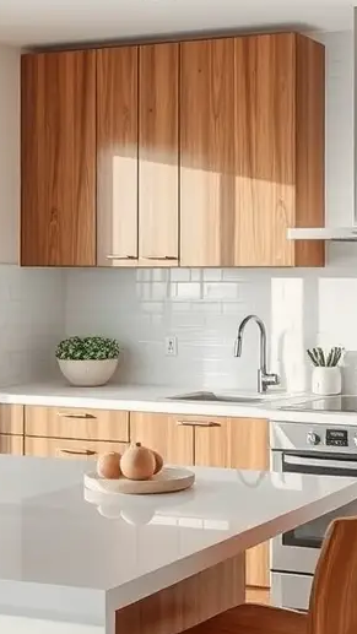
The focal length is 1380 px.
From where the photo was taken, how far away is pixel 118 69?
6.27 meters

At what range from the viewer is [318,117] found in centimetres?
610

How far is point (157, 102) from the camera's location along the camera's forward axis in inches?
243

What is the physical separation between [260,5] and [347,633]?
10.4 ft

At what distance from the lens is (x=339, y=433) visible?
5455 mm

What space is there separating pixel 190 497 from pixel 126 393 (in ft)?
9.25

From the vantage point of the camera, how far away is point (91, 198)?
634 centimetres

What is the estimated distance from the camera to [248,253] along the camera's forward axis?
6.01 meters

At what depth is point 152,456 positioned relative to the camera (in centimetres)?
350

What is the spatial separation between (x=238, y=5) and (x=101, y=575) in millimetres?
3500

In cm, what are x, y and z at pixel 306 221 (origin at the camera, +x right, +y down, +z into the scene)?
(55, -41, 597)

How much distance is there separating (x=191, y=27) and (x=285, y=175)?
2.58 ft

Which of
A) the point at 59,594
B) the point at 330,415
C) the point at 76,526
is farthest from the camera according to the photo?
the point at 330,415

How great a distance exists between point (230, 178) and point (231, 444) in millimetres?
1176

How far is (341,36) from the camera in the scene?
6.15 meters

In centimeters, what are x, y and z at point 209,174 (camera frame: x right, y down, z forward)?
(13, -62, 608)

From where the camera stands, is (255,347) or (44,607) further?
(255,347)

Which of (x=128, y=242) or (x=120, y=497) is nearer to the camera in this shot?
(x=120, y=497)

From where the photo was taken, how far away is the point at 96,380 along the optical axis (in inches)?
254

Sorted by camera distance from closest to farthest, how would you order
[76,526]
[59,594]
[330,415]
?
1. [59,594]
2. [76,526]
3. [330,415]

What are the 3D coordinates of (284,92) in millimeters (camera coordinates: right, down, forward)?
(447, -953, 5903)

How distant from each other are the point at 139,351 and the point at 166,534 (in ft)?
12.5
